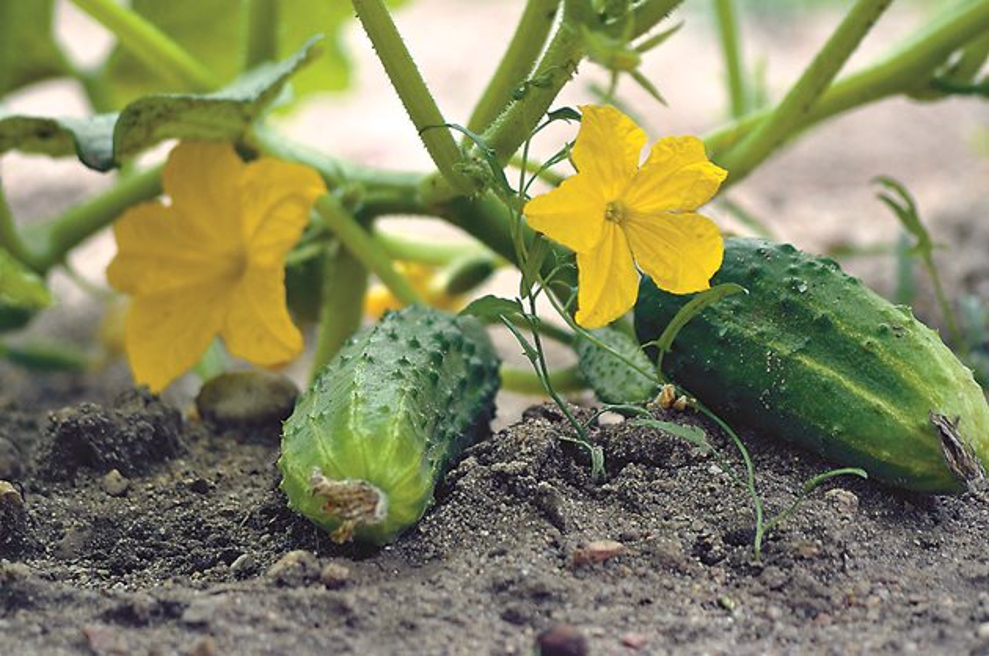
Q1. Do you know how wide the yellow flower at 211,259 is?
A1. ~2.3 inches

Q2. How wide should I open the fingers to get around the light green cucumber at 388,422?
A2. ~1.4 inches

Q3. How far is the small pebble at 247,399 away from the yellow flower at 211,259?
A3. ~1.7 inches

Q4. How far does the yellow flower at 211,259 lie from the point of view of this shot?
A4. ~22.7 inches

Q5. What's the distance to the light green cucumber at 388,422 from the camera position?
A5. ~18.4 inches

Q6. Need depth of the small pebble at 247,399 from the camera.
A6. ~22.1 inches

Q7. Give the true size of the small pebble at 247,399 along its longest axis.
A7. ~1.1 inches

